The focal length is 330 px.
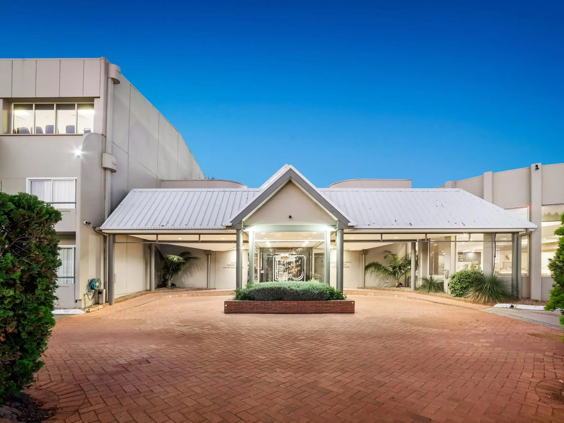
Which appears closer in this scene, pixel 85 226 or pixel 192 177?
pixel 85 226

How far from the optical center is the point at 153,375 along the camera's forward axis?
19.0 feet

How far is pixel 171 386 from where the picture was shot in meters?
5.27

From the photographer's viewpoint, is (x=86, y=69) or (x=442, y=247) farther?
(x=442, y=247)

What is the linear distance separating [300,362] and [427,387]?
89.4 inches

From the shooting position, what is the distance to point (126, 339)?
27.3 ft

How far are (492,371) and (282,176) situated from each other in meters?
9.01

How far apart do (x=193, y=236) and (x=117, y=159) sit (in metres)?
5.01

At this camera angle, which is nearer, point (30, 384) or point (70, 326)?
point (30, 384)

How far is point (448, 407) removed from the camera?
4554mm

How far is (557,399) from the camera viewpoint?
4.78 m

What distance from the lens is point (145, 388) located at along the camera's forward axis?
5219 mm

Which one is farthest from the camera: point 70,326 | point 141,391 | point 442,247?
point 442,247

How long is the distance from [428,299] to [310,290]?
6836 mm

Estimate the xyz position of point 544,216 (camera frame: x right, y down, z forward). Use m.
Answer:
(11.70, 0.25, 14.77)

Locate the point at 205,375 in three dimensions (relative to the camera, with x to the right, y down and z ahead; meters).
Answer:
(-1.32, 2.82, 5.78)

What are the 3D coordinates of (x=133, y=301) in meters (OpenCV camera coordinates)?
(-6.68, 4.05, 15.19)

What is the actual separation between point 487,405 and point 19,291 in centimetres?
624

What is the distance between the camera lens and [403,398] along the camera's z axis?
4.84 m

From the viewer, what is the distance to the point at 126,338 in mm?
8426

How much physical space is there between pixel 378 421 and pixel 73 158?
14528 mm

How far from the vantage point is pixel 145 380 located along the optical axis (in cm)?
553

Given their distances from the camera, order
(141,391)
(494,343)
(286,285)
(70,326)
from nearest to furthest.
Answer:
(141,391) < (494,343) < (70,326) < (286,285)
